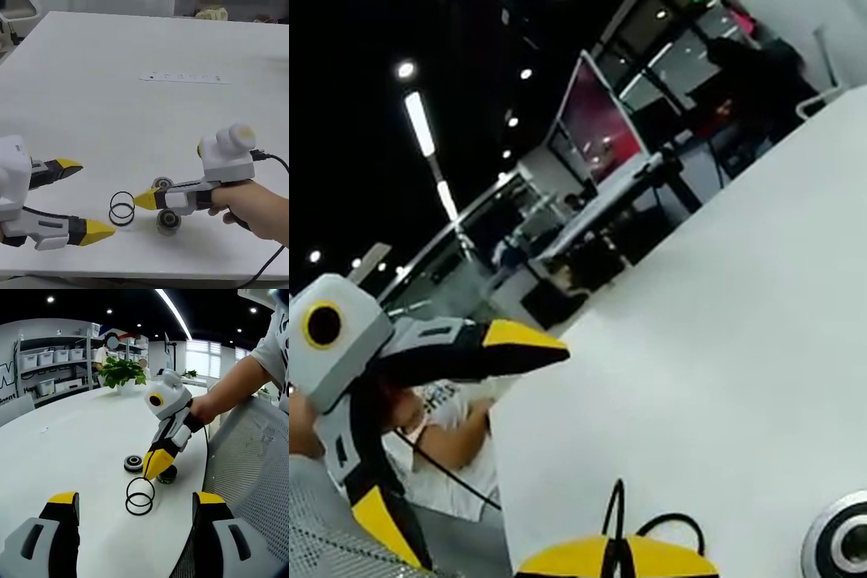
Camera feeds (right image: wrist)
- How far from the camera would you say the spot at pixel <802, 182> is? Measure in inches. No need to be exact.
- 16 in
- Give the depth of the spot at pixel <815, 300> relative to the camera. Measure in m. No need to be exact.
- 0.21 m
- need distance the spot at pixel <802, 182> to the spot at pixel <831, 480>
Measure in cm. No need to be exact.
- 41 cm
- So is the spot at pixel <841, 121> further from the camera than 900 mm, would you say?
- no
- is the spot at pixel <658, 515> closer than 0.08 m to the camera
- no
